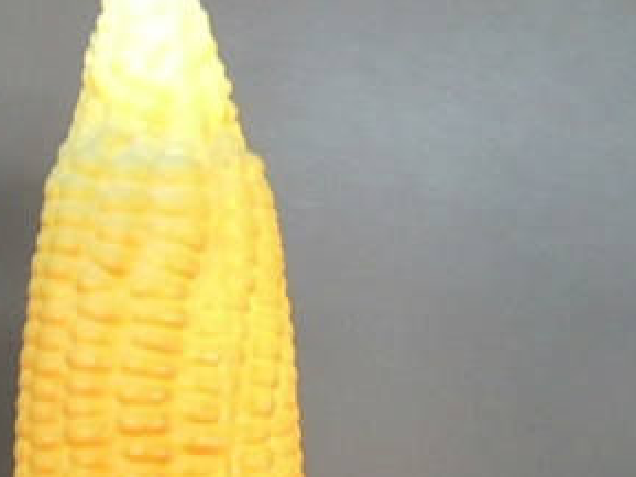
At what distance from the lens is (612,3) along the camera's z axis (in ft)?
1.06

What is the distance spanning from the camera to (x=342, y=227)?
1.041 ft

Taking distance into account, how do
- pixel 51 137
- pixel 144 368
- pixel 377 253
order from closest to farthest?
pixel 144 368 → pixel 51 137 → pixel 377 253

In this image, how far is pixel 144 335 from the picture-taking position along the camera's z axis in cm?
11.5

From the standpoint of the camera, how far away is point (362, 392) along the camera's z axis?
324mm

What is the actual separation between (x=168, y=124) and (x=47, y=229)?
2.3 centimetres

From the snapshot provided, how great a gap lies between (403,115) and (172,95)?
201 mm

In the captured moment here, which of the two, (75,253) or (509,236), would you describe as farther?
(509,236)

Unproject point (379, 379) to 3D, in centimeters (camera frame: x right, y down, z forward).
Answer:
(2.3, 5.4, 32.5)

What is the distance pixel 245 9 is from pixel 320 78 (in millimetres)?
35

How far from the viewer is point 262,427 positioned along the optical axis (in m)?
0.12

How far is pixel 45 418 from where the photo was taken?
11.7 centimetres

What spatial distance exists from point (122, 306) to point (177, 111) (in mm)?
30

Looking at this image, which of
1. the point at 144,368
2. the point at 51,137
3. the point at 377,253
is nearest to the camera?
the point at 144,368

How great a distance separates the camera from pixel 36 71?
0.30 m

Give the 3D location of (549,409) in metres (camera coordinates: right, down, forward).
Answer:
(0.089, 0.067, 0.335)

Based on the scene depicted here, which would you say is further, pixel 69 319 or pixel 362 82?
pixel 362 82

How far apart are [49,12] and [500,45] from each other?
0.520 feet

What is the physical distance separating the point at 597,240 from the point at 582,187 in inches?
0.82

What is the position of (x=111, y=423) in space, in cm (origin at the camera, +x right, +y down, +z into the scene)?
(-2.9, 2.6, 11.4)

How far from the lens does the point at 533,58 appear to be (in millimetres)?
321

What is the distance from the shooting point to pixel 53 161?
30.0 cm

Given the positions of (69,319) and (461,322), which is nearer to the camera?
(69,319)
